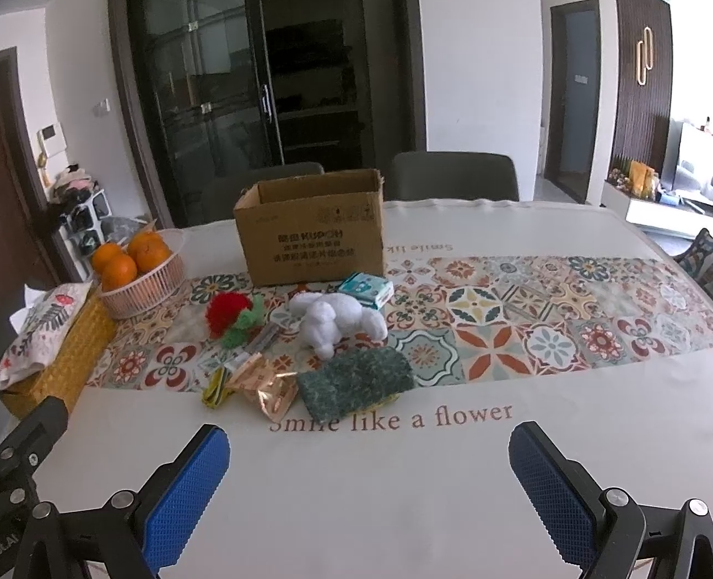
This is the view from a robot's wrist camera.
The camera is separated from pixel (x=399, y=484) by 28.7 cm.
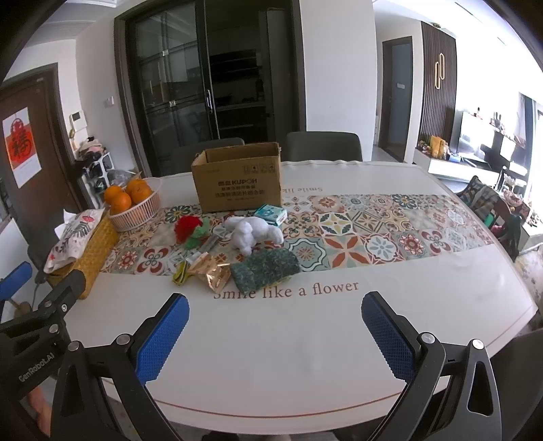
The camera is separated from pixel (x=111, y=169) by 153.1 cm.
